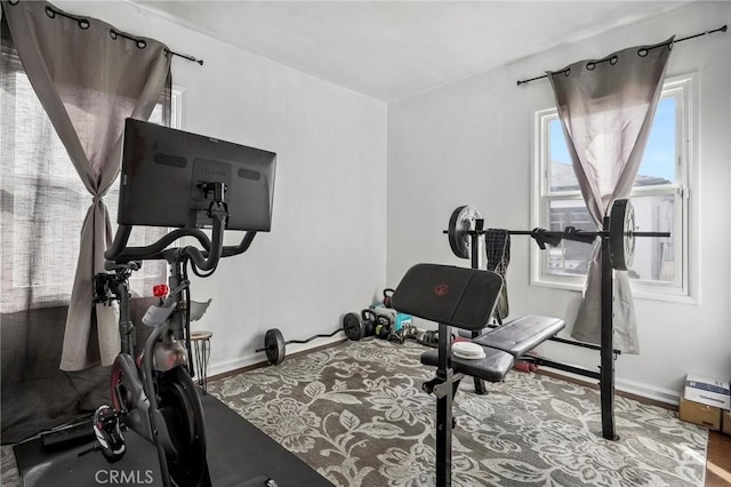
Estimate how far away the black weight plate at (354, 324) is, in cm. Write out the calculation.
Edges: (353, 312), (353, 340)
Physical span ≈ 29.4 cm
Apparent span = 340 - 312 = 28 px
Focal length ≈ 380 px
Distance = focal length * physical span / apparent span = 380 * 29.4 / 28 = 399.0 cm
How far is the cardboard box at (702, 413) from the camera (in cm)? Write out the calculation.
Edges: (678, 408), (721, 421)
Physical span ≈ 27.7 cm
Apparent span = sqrt((721 - 678)^2 + (421 - 408)^2) = 45 px
Distance = focal length * physical span / apparent span = 380 * 27.7 / 45 = 233.9 cm
